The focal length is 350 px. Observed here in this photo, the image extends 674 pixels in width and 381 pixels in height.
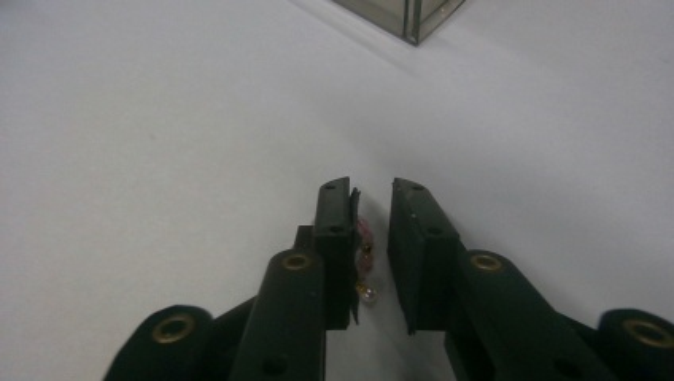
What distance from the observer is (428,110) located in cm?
13.4

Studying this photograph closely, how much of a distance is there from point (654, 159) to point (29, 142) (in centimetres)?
24.1

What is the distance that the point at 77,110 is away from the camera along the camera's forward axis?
152 mm

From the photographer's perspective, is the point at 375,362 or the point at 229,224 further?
the point at 229,224

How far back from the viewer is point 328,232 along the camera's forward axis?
0.247 ft

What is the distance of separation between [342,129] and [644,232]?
4.09 inches

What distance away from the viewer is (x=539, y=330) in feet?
0.172

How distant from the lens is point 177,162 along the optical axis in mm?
134

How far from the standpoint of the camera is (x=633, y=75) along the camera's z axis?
132 mm

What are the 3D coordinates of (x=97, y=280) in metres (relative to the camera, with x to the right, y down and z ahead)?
(-0.081, 0.030, 0.116)

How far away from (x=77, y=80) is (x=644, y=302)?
23.4 cm

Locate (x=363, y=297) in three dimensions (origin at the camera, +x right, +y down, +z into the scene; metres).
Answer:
(0.008, 0.032, 0.105)

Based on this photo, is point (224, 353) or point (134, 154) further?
point (134, 154)

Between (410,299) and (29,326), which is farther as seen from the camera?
(29,326)

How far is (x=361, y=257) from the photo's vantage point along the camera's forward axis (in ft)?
0.343

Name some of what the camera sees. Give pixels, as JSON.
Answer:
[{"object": "cabinet", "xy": [414, 16]}]

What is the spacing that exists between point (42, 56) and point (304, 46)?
13.3 centimetres

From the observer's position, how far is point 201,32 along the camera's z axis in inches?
6.58
